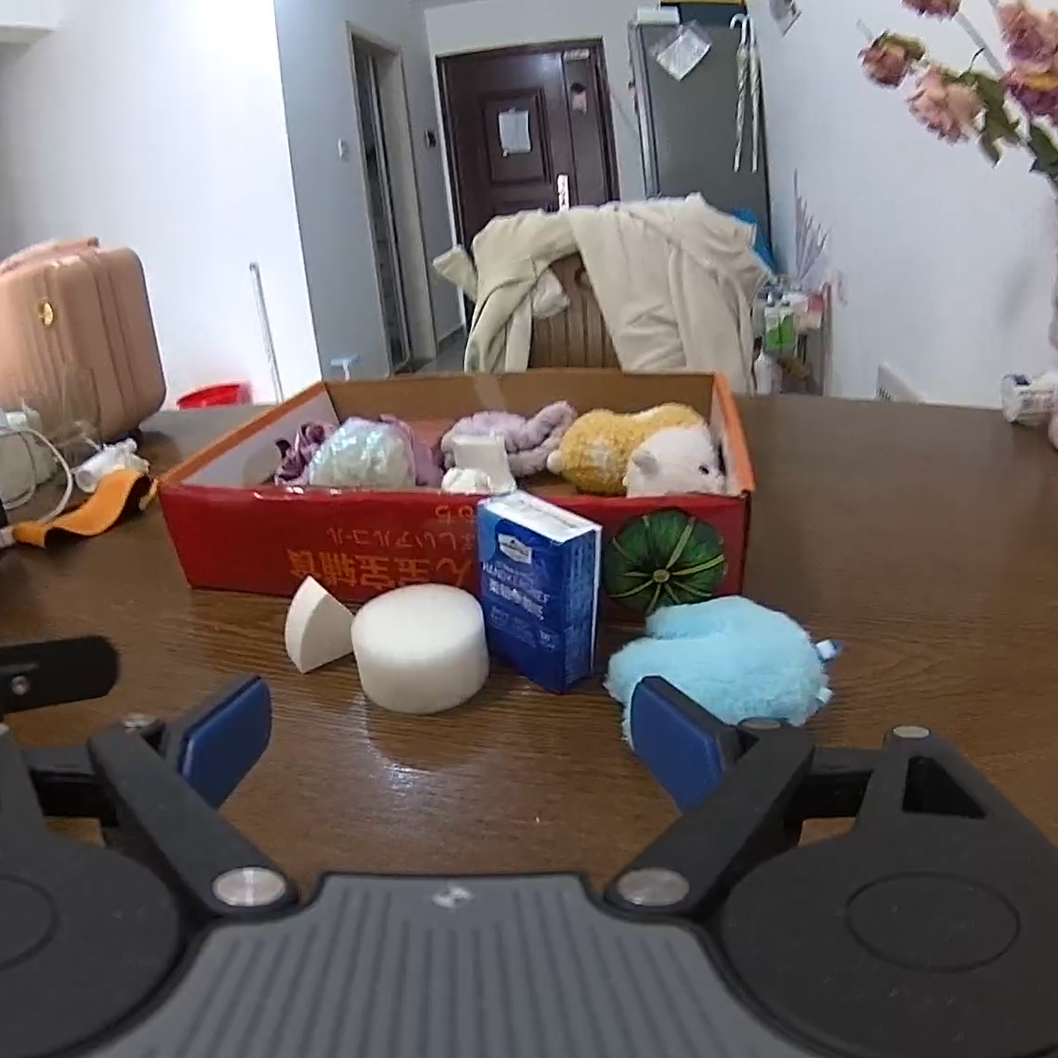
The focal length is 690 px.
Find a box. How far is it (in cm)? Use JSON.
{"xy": [536, 551], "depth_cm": 26.3}
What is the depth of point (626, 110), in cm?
372.2
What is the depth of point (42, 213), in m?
2.84
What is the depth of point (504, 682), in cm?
29.2
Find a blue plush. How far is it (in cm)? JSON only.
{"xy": [741, 659], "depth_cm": 23.2}
